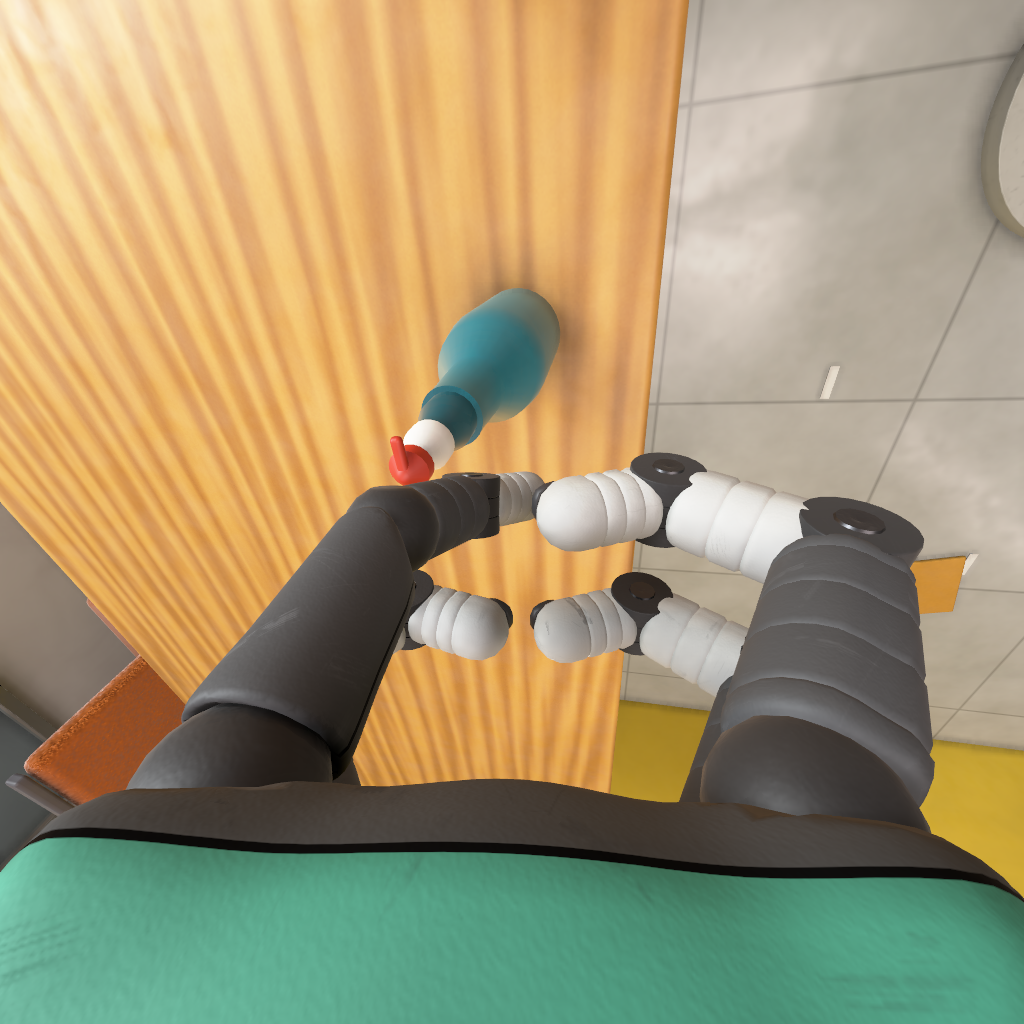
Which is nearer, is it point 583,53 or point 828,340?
point 583,53

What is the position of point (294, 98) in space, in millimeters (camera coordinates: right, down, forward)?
(-163, -310, 313)

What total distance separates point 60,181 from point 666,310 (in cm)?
102.9

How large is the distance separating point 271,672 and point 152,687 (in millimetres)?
1632

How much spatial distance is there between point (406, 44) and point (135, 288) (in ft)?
1.153

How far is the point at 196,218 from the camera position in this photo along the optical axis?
375 mm

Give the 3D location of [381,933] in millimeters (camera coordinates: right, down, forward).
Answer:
(-8, 25, 25)

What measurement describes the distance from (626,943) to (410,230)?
1.391 feet

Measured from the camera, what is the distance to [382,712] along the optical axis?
2.727 ft

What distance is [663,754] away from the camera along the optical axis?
172.3 cm

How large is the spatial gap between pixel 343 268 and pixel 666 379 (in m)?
0.930

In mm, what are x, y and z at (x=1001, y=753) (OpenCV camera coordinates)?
(1897, 936, 1620)

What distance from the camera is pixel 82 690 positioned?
230.8cm

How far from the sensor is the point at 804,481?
3.901 ft

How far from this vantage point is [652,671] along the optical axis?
1781 mm

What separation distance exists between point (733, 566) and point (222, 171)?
0.490 meters

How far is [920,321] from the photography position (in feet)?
3.062

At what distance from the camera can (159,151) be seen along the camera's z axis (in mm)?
350

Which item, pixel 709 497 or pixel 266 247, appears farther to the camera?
pixel 266 247

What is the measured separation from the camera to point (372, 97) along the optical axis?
30.4cm

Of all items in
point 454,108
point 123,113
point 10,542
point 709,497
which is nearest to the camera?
point 709,497

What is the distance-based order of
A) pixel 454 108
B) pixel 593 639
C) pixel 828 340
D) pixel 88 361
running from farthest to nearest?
pixel 828 340, pixel 88 361, pixel 454 108, pixel 593 639

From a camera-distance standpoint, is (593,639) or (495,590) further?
(495,590)
